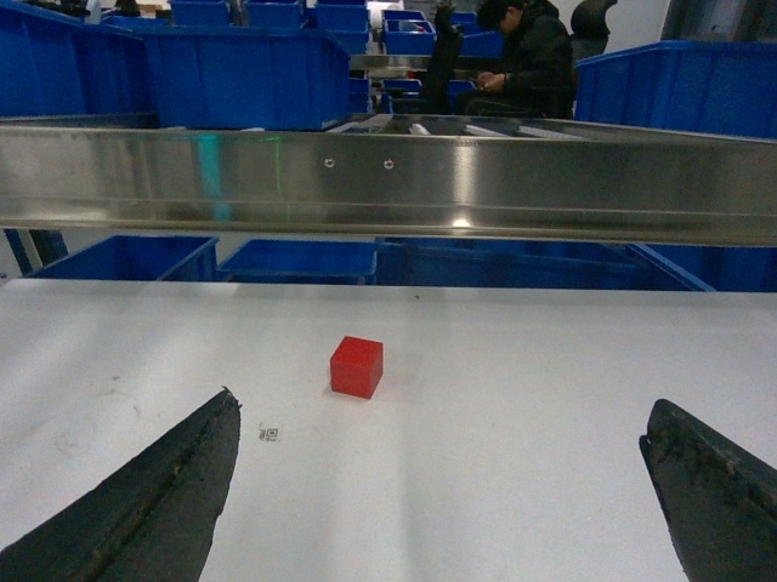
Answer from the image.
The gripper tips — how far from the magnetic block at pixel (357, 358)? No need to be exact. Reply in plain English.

Something like 30 centimetres.

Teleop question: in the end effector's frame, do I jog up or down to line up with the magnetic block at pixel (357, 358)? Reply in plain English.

Move down.

